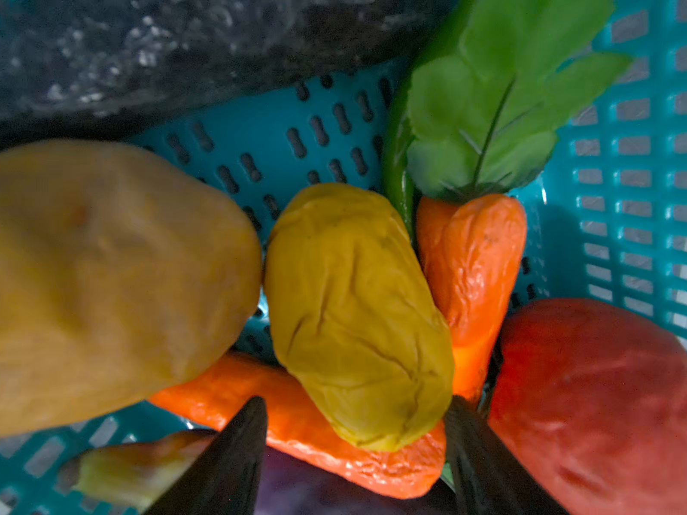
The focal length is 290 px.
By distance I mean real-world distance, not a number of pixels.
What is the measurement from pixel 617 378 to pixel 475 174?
73mm

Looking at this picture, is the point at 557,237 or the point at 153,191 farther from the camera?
the point at 557,237

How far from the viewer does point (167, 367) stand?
7.3 centimetres

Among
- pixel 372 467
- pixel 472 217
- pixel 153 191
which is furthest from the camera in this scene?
pixel 372 467

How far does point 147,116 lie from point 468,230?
3.63 inches

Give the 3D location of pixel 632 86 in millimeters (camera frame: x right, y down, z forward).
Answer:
(84, -47, 78)

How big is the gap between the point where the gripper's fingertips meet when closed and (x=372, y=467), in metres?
0.033

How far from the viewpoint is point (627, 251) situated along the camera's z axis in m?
0.104

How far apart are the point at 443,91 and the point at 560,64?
0.024 meters

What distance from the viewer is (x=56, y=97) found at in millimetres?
66

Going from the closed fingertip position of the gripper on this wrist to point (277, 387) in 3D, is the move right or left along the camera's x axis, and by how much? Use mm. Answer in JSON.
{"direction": "left", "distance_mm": 28}

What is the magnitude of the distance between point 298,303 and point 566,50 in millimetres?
76

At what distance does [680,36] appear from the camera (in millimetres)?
65

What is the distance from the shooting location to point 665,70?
0.071 m

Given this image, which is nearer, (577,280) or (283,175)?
(283,175)

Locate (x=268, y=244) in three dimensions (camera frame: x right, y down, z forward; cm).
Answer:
(-2.1, -0.4, 8.2)

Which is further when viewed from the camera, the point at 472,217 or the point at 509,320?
the point at 509,320

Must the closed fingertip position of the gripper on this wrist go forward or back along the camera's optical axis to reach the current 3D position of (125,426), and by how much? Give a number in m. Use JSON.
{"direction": "forward", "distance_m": 0.024}

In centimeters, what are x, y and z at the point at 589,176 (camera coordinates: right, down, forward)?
(9.2, -2.8, 10.3)

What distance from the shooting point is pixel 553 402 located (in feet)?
0.302

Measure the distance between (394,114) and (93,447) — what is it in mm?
150

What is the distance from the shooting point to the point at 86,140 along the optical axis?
0.073 metres

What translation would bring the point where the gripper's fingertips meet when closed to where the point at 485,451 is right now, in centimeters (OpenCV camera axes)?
(3.1, -0.4, -2.6)

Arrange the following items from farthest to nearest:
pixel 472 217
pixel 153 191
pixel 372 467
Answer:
pixel 372 467 → pixel 472 217 → pixel 153 191

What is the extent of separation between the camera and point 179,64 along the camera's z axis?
0.209ft

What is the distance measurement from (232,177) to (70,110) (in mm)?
43

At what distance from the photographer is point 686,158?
0.251 feet
